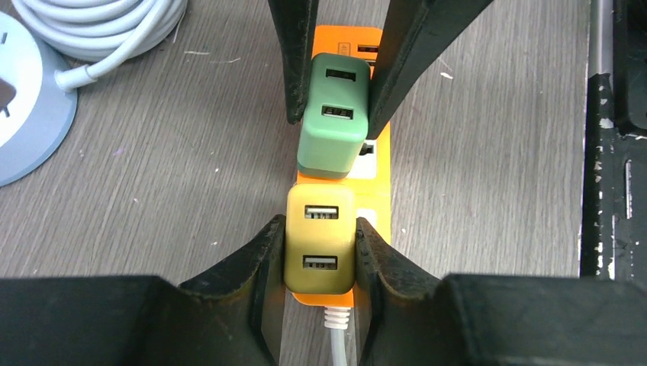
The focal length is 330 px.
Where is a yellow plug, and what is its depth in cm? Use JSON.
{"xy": [320, 215], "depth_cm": 12.0}
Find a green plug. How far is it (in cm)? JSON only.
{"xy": [336, 113], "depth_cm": 13.0}
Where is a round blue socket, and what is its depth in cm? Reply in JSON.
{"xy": [39, 107], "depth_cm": 18.4}
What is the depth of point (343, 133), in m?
0.13
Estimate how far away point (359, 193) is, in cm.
16.6
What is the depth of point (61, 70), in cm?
20.1
